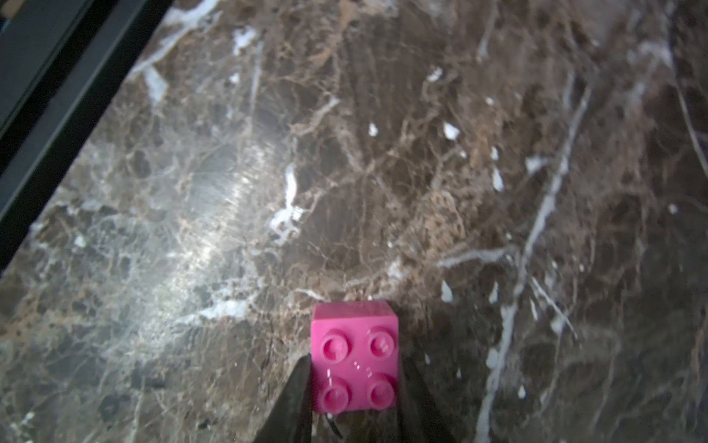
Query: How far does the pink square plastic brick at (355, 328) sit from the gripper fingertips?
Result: 1.9 centimetres.
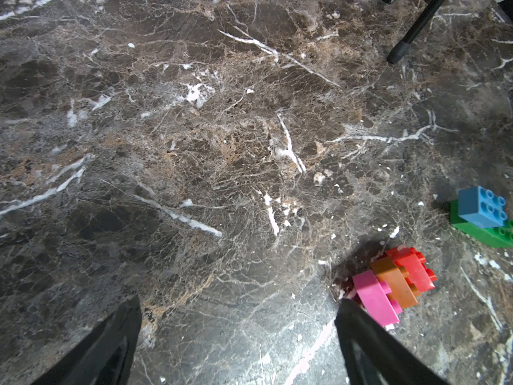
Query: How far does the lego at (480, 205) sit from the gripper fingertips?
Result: 29.7 centimetres.
